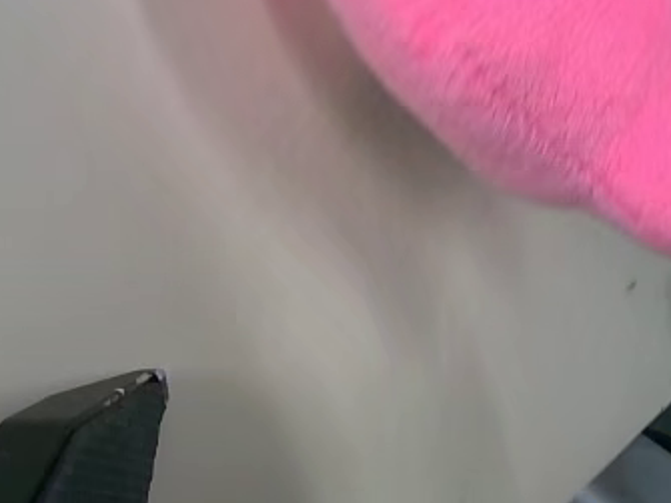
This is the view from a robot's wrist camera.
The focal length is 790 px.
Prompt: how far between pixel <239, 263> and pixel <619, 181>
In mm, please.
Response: 62 mm

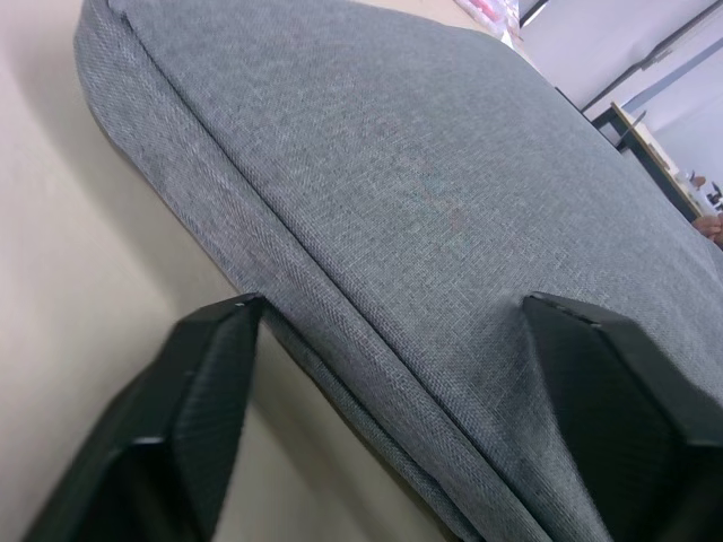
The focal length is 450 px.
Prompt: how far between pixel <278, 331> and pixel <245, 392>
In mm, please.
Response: 19 mm

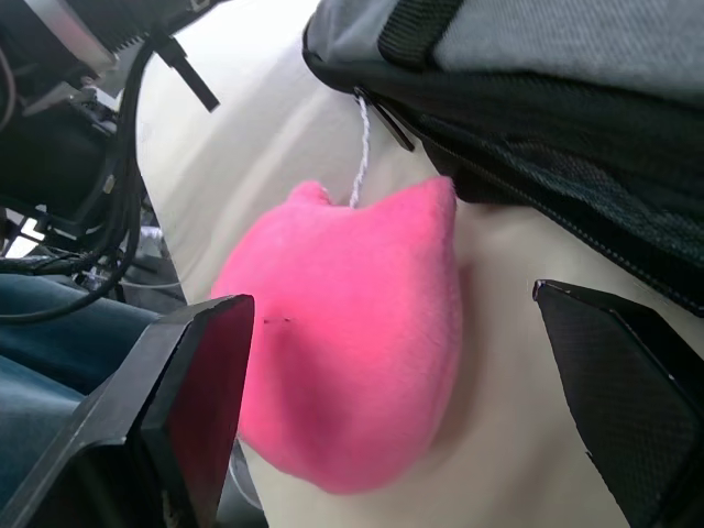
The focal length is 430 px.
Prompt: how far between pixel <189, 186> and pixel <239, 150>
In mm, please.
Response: 55 mm

